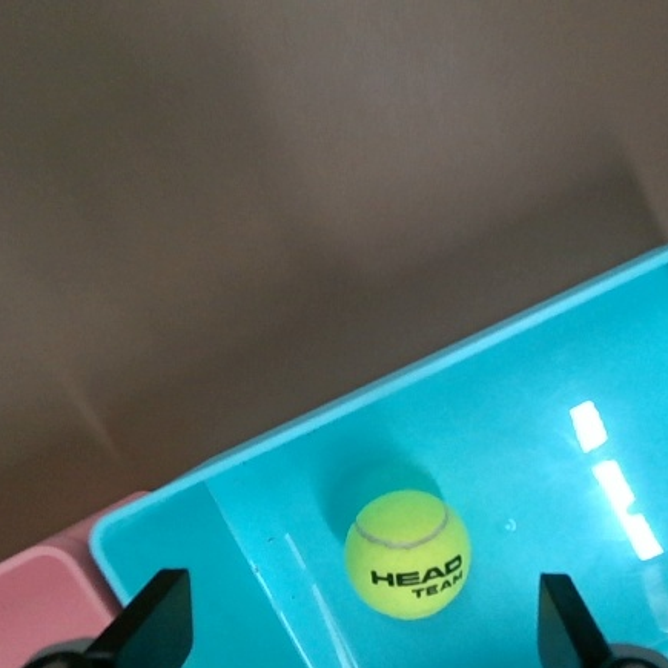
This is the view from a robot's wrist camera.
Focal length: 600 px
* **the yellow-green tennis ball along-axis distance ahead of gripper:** 11.2 centimetres
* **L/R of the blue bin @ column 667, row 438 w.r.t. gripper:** Right
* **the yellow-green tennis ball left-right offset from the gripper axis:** 1.1 centimetres to the right
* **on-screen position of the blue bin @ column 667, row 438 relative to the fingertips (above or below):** Above
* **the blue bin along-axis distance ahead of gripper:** 17.2 centimetres
